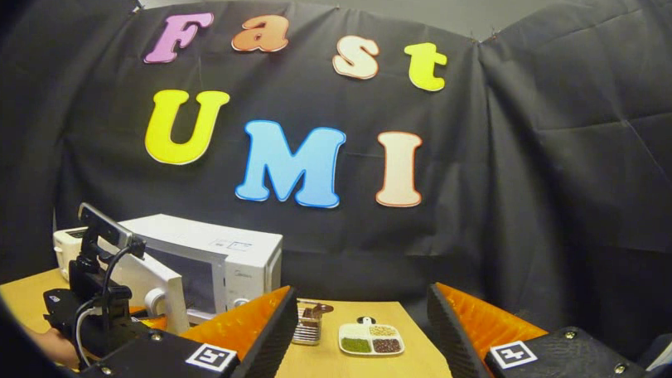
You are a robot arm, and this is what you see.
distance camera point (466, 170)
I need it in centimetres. 92.8 cm
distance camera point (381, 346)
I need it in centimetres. 51.0 cm
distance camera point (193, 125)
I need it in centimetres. 83.4 cm
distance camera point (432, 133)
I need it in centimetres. 95.9 cm
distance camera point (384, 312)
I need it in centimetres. 76.3 cm
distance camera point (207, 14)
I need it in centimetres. 84.5 cm
